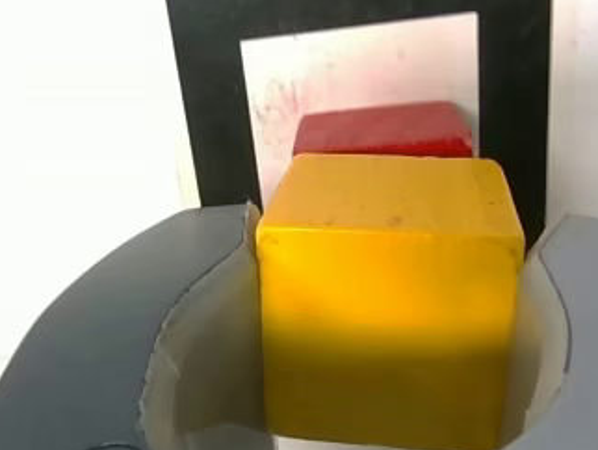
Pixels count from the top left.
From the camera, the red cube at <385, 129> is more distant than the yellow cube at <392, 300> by 72mm.
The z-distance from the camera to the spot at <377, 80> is 198mm.
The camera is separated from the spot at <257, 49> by 197mm.
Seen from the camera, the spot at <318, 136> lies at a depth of 181mm.
